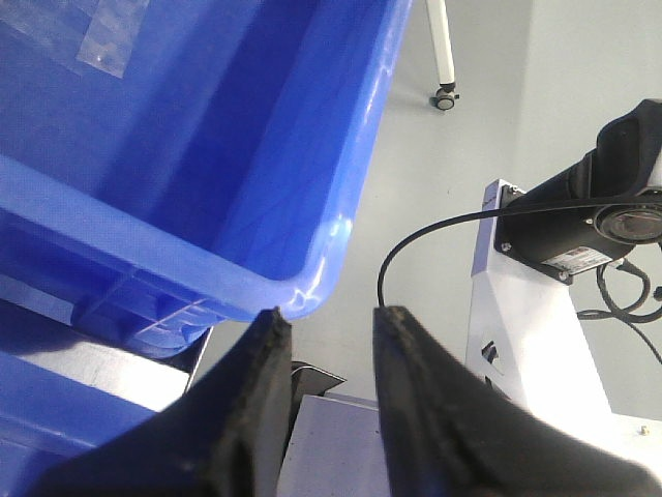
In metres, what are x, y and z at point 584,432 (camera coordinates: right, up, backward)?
(0.226, -0.185, -0.457)

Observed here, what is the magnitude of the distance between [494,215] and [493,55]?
162.9cm

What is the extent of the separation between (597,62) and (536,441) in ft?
8.17

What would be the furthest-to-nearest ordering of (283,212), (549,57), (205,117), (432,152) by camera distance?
(549,57) → (432,152) → (205,117) → (283,212)

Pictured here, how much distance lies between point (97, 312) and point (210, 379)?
0.687 feet

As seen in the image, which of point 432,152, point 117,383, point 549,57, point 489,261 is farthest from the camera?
point 549,57

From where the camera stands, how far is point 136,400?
282mm

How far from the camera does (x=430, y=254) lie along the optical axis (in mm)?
1411

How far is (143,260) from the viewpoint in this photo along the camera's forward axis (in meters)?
0.16

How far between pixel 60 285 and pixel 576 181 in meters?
0.40

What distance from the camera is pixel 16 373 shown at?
139 mm

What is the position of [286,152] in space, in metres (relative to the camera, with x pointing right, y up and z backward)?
(-0.029, 0.045, -0.316)

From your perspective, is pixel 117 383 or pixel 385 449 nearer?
pixel 385 449

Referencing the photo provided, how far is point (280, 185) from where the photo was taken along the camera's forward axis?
11.23 inches

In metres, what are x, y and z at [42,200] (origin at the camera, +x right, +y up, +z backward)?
(-0.087, 0.008, -0.154)

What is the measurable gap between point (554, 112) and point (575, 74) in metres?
0.28

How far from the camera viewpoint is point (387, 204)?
57.40 inches

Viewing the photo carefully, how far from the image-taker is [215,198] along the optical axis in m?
0.36

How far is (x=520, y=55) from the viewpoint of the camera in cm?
198.1

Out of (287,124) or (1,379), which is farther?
(287,124)

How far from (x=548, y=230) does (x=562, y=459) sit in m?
0.44

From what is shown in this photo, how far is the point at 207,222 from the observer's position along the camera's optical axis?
0.35m

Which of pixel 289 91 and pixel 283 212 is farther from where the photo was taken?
pixel 289 91
